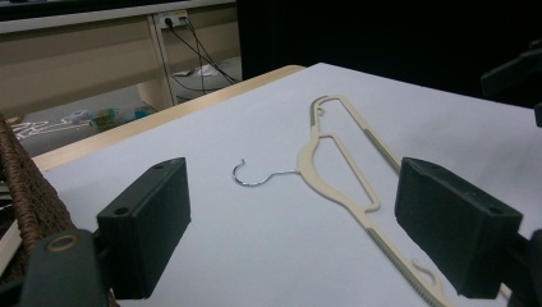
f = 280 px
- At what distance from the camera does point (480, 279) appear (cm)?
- 7cm
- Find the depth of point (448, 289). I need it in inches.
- 8in
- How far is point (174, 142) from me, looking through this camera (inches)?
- 16in
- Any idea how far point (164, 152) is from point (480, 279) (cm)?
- 38cm
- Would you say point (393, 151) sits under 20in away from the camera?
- yep
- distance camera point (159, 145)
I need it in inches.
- 16in
